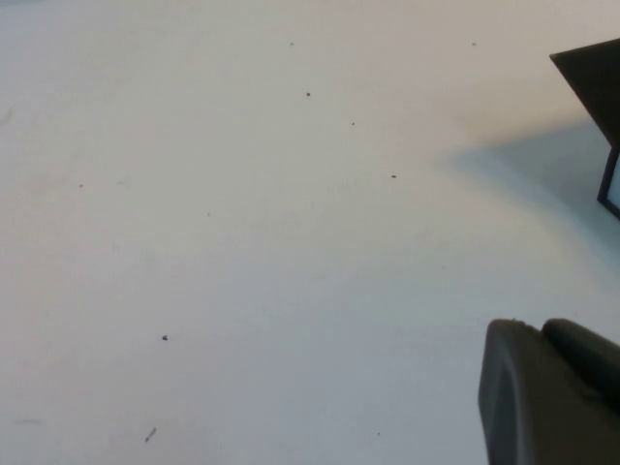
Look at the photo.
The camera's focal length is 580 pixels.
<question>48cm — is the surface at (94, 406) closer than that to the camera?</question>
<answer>Yes.</answer>
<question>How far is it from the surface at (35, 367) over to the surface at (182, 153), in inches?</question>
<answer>6.7in.</answer>
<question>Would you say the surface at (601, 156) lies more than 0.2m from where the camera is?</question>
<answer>Yes.</answer>
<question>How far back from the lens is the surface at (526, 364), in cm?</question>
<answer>9.2cm.</answer>
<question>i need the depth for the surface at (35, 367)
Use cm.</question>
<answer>28.8cm.</answer>
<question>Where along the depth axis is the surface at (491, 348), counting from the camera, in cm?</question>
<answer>10.8cm.</answer>
